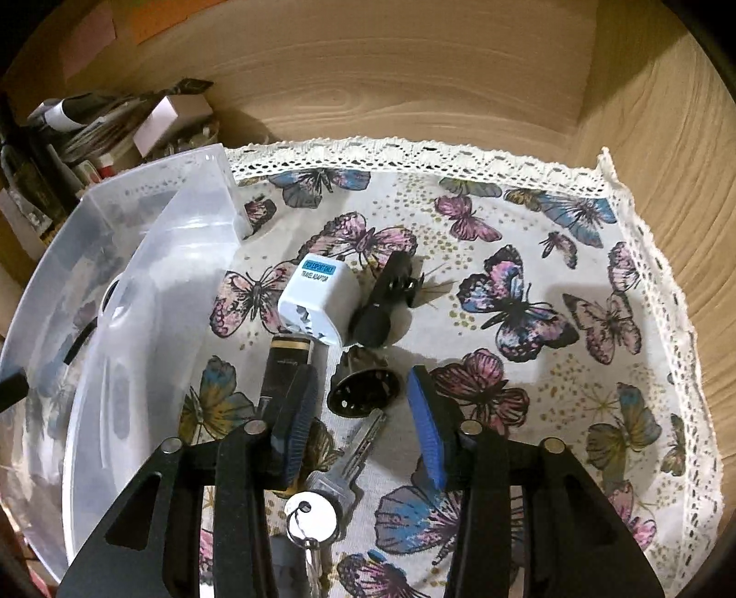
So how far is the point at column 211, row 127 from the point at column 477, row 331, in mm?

327 millimetres

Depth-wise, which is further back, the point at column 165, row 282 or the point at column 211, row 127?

the point at column 211, row 127

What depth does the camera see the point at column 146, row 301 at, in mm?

133 millimetres

